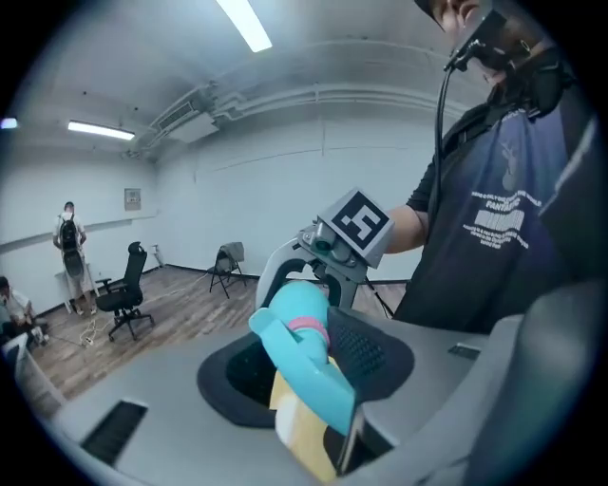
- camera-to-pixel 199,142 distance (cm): 268
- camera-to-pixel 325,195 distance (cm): 246
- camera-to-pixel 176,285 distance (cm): 261
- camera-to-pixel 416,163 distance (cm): 202
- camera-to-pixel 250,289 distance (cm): 265
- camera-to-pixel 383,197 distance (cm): 229
